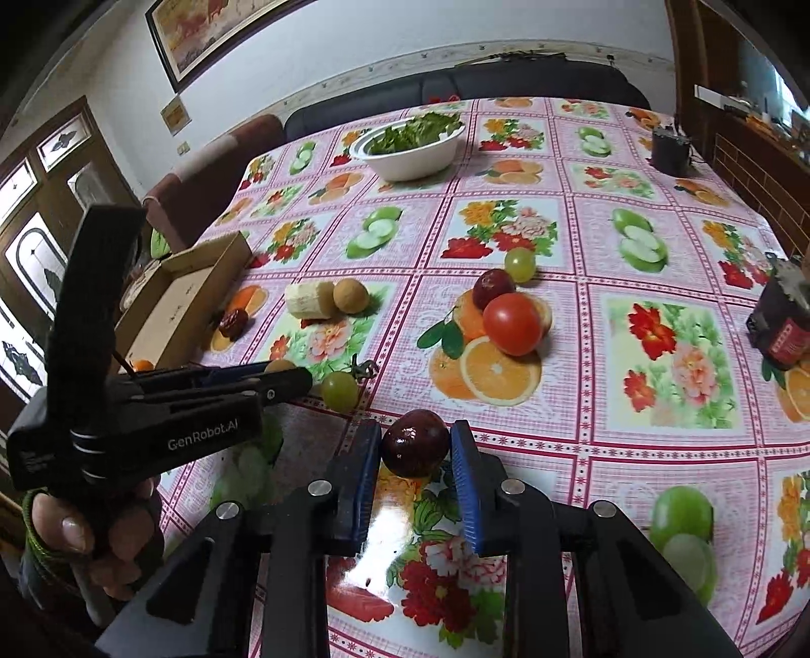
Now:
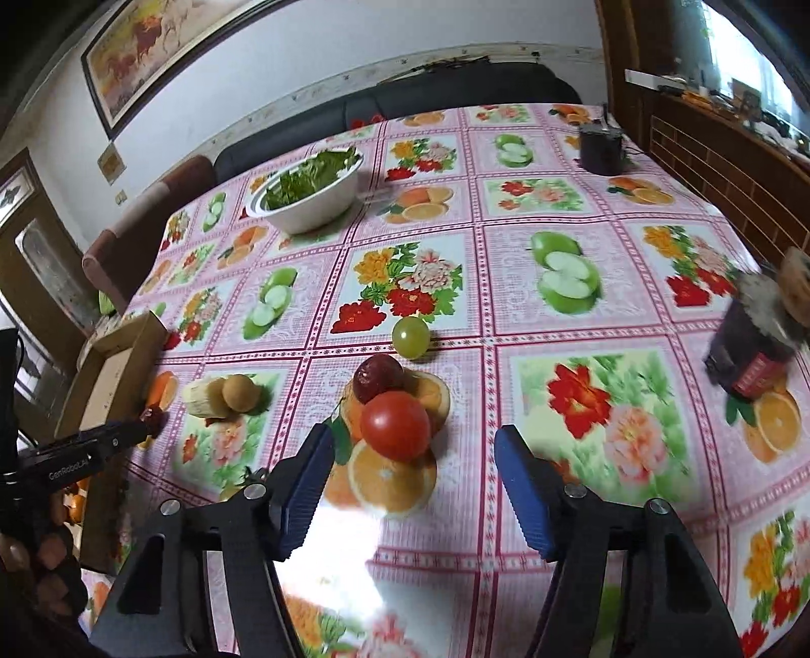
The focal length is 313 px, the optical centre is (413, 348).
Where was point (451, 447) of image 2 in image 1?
[553, 351]
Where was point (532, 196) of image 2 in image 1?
[612, 181]
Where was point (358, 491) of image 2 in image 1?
[469, 381]
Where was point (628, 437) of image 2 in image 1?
[689, 366]
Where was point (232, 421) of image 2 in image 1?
[334, 322]
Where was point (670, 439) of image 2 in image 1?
[720, 376]
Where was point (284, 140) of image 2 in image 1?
[359, 108]
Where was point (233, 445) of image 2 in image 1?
[335, 343]
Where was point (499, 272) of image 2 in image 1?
[587, 232]
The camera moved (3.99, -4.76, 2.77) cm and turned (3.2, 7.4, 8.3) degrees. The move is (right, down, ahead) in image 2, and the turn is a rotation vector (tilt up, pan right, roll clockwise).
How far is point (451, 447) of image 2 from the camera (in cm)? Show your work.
Same point in image 1: (553, 351)
Lens distortion: too large to triangulate
Estimated depth ≈ 14.8 cm
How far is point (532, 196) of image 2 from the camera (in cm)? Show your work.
Same point in image 1: (612, 181)
Lens distortion: too large to triangulate
Estimated depth ≈ 26.4 cm
